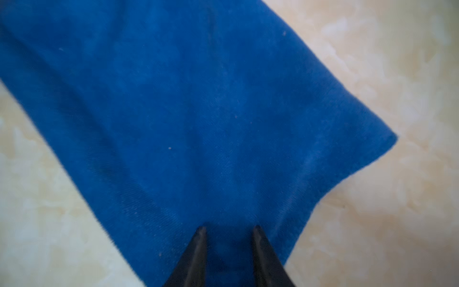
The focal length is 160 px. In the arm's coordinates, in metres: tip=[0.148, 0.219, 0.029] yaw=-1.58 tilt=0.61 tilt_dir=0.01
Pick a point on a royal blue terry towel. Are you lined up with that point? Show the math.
Royal blue terry towel: at (198, 124)
Going straight down, the gripper lands at: (226, 230)
Gap right in the image ≈ -0.020 m
Gap up in the image ≈ 0.065 m
Image right, in the arm's axes = (cos(yaw), sin(yaw)) = (cos(-1.58), sin(-1.58)) = (-0.009, -1.000)
Image up, in the arm's axes = (-sin(yaw), cos(yaw)) = (1.000, -0.009)
Move = gap right × image right + gap up × image up = -0.020 × (-0.009, -1.000) + 0.065 × (1.000, -0.009) = (0.065, 0.019) m
Target = tip + move = (0.148, 0.219) + (0.065, 0.019) = (0.213, 0.238) m
Length of the move = √(0.065² + 0.019²) = 0.068 m
Lined up (within 0.02 m)? 0.068 ≥ 0.02, so no
